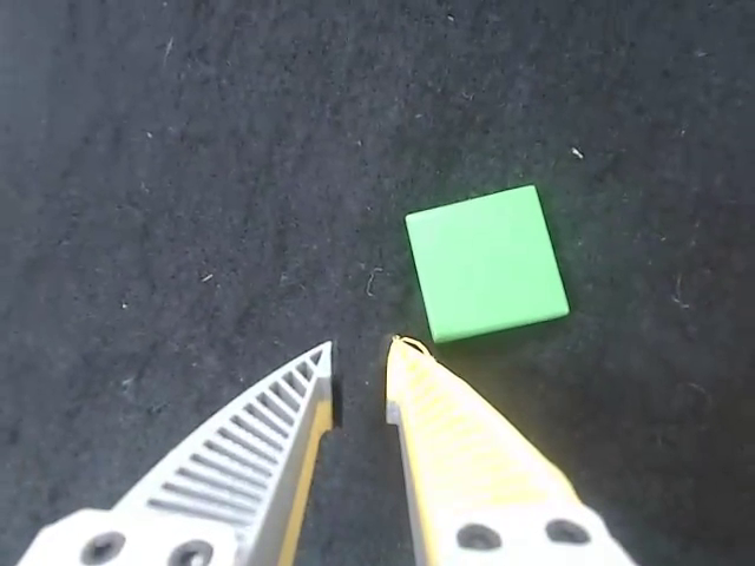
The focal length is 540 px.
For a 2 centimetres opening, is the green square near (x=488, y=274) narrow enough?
no
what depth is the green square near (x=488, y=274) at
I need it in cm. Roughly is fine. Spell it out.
fourteen centimetres
